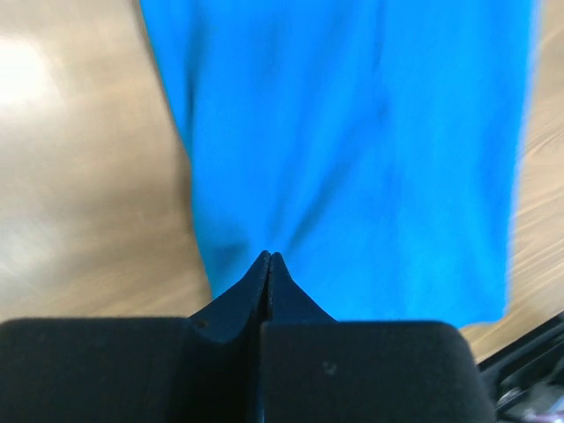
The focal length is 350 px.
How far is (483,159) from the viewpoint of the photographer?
8.49 inches

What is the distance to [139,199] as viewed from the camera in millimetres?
144

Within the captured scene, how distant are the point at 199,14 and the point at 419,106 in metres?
0.118

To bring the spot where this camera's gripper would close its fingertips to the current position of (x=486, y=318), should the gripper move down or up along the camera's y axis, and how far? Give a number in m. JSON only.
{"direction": "down", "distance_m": 0.064}

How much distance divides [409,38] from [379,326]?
0.557 ft

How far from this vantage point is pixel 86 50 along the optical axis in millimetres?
120

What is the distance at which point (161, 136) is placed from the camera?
139mm

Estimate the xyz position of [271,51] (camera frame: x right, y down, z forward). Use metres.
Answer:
(-0.005, -0.067, 0.140)

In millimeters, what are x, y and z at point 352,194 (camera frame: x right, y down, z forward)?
(36, -11, 182)

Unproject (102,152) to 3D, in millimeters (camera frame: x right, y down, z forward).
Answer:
(-70, -25, 133)

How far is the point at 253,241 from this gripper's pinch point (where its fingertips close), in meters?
0.020

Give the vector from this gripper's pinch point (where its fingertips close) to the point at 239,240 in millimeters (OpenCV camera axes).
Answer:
(-15, -7, 13)

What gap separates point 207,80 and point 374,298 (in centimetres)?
15.8

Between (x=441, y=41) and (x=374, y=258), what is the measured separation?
0.120m

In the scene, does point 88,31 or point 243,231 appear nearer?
point 88,31

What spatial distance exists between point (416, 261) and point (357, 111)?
0.108m

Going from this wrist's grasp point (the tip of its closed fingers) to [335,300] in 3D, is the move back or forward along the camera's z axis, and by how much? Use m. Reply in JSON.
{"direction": "forward", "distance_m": 0.054}

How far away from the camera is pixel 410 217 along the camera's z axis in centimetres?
20.5

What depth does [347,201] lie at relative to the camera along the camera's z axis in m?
0.182

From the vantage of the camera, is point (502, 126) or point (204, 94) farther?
point (502, 126)

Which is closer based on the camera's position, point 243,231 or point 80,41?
point 80,41

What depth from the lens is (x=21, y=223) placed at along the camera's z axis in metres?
0.130

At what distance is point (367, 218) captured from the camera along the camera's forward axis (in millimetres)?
192

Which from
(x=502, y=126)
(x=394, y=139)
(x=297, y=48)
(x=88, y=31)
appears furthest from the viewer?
(x=502, y=126)

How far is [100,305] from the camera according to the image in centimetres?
15.3

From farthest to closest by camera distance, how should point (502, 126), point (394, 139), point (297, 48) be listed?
point (502, 126) > point (394, 139) > point (297, 48)

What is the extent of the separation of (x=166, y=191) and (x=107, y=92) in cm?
4.4
